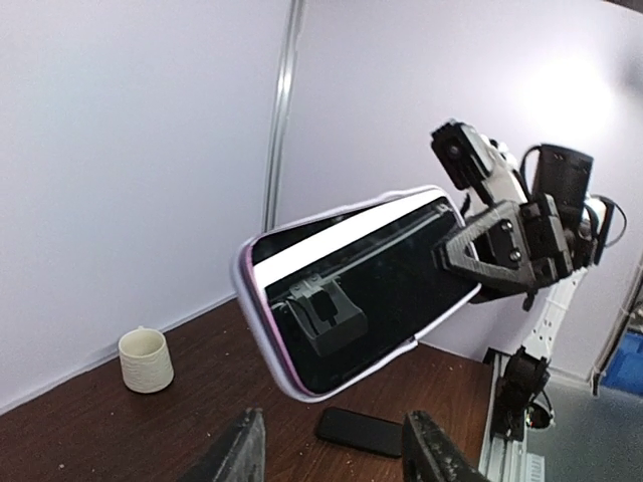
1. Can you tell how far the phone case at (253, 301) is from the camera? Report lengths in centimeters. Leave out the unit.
12.9
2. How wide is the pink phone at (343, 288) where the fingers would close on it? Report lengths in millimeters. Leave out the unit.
75
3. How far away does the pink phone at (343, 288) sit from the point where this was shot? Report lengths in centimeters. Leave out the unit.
14.9
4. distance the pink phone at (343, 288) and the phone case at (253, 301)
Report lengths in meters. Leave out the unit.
0.041
